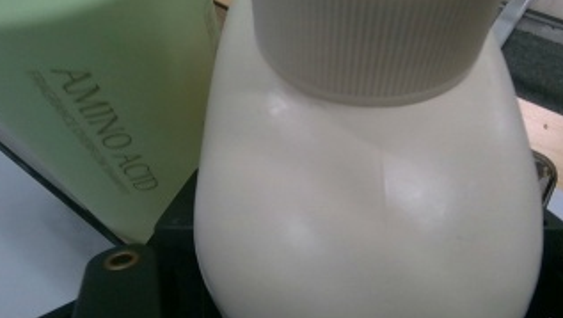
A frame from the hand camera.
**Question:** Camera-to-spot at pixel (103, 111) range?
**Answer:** 10.8 cm

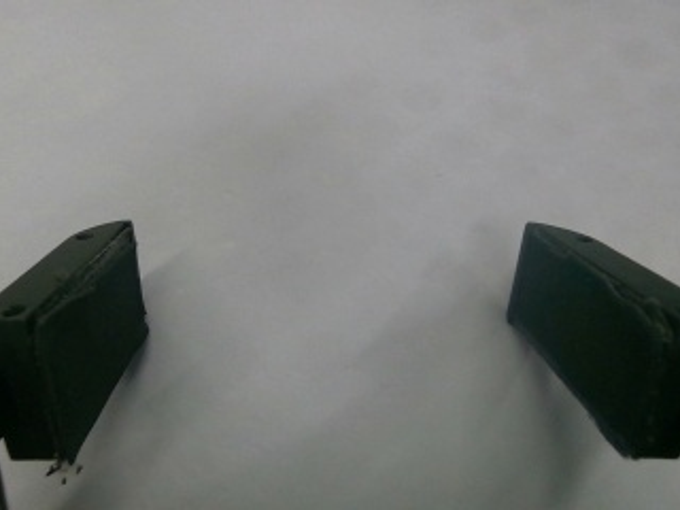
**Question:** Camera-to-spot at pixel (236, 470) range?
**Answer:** 8.9 cm

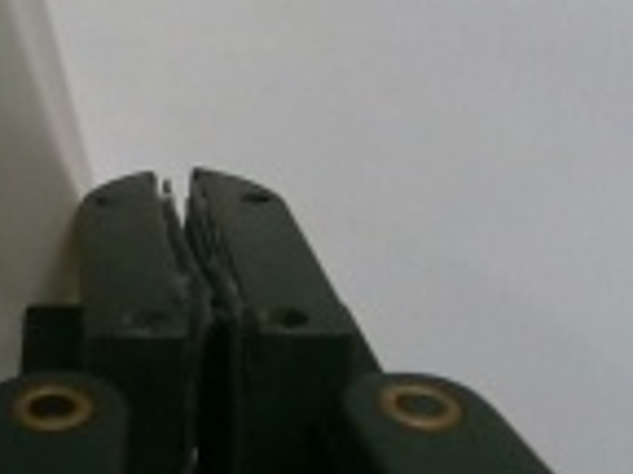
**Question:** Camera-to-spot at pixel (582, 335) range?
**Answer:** 14.3 cm

